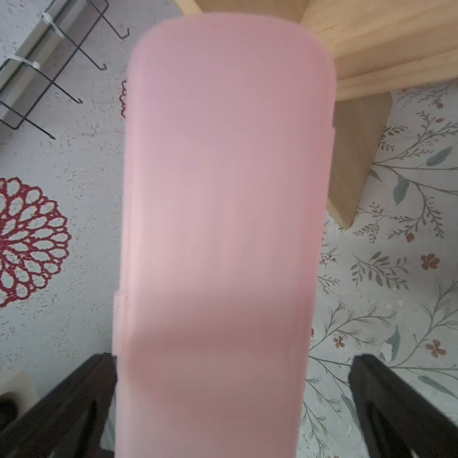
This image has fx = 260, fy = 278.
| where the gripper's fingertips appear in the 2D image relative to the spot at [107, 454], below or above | Above |
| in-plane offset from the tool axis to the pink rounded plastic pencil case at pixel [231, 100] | Left by 0.1cm, up by 8.4cm |
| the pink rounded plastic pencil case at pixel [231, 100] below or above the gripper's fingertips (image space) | Above |
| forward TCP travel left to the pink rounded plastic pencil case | 3.4cm |
